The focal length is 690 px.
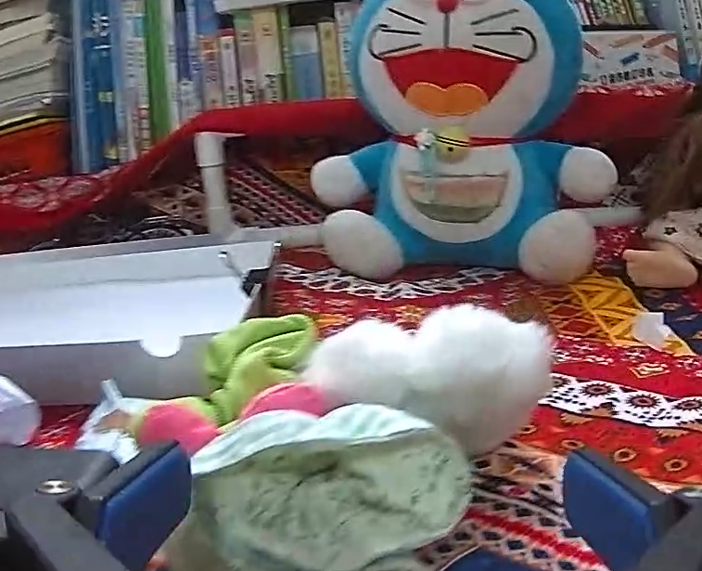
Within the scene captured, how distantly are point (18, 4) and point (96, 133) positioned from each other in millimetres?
164

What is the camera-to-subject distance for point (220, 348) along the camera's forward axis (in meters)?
0.279

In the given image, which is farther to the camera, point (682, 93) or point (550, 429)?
point (682, 93)

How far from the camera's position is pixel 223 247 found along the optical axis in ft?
1.749

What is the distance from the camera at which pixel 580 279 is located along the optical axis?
455mm

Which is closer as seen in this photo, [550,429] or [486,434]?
[486,434]

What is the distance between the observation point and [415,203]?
49.4 cm

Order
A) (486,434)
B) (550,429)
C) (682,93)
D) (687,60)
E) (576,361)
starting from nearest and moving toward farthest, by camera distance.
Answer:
(486,434) → (550,429) → (576,361) → (682,93) → (687,60)

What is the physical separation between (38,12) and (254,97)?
240 millimetres

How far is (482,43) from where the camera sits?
43.7 cm

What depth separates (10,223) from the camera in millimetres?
587

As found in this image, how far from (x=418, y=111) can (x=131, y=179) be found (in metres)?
0.287

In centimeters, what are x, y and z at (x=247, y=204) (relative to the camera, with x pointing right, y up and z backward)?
(-10.0, 7.8, -65.8)

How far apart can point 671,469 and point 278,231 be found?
0.444 metres

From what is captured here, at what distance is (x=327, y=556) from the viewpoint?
170mm

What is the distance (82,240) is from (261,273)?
0.287 metres

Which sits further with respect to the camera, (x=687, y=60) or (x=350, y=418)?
(x=687, y=60)

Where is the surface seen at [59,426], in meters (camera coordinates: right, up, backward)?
(-0.141, -0.068, -0.309)

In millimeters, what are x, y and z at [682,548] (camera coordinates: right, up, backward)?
(39, -31, -71)

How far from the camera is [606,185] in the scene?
0.452 m

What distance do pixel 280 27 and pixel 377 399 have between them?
0.509 meters

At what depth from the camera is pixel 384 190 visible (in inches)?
20.24

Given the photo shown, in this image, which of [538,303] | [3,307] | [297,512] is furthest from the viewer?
[3,307]
